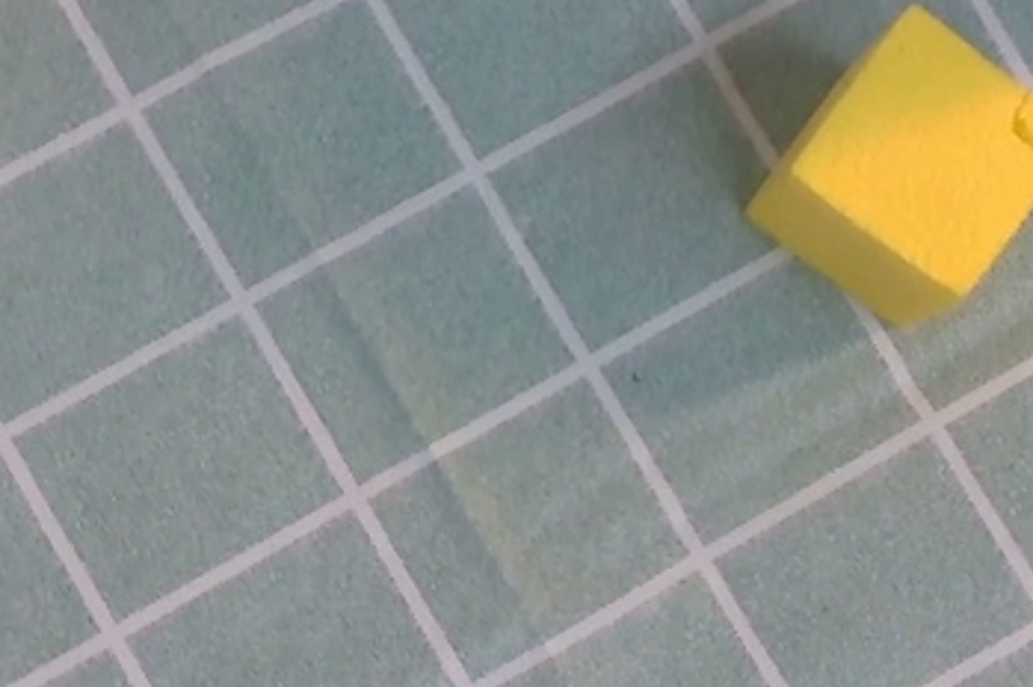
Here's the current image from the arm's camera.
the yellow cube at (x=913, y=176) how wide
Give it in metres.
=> approximately 0.037 metres
